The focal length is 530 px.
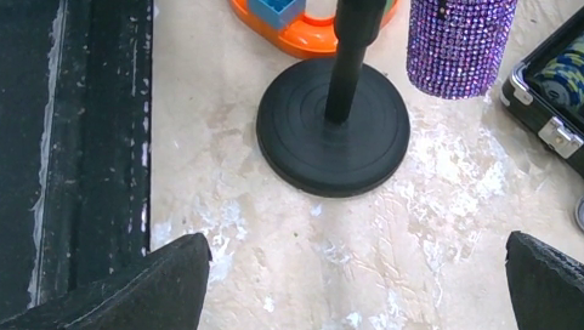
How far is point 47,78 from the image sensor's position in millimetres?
388

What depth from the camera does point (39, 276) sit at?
1.083ft

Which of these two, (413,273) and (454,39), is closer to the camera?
(454,39)

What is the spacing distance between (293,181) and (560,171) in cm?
20.2

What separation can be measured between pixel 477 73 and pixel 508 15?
2.3 cm

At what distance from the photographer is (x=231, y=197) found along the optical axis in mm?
362

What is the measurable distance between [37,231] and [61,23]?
6.27 inches

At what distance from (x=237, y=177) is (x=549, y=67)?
0.240 metres

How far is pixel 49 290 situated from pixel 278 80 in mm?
200

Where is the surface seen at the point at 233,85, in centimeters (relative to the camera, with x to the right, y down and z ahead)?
(-4.1, -5.8, 39.9)

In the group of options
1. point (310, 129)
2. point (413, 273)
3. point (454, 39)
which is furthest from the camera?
point (310, 129)

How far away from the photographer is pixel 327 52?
40.2 centimetres

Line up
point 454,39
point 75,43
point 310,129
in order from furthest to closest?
point 75,43 → point 310,129 → point 454,39

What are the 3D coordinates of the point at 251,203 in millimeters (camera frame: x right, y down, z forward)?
(-26, 26, 360)

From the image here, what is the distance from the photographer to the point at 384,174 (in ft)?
1.177

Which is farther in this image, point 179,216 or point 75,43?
point 75,43

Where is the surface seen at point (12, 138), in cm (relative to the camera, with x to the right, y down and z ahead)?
(-17.9, -1.6, 36.6)

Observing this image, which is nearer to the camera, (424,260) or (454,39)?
(454,39)

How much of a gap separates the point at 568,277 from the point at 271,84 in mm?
309

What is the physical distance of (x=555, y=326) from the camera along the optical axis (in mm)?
104

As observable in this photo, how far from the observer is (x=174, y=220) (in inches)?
13.91

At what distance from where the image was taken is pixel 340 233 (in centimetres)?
35.2

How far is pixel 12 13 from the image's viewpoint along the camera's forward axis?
410 mm
